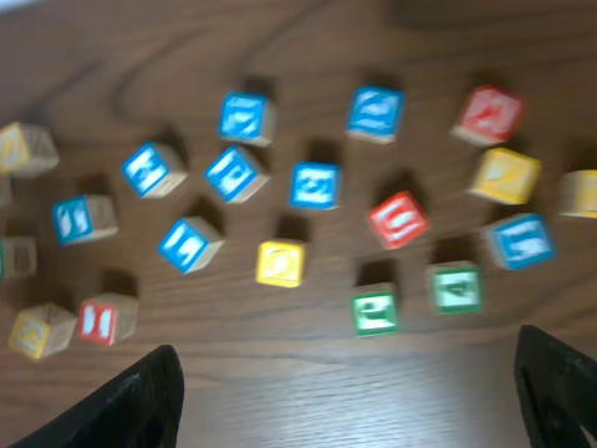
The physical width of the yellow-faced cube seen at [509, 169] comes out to 36 millimetres.
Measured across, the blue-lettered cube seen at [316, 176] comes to 34 millimetres.
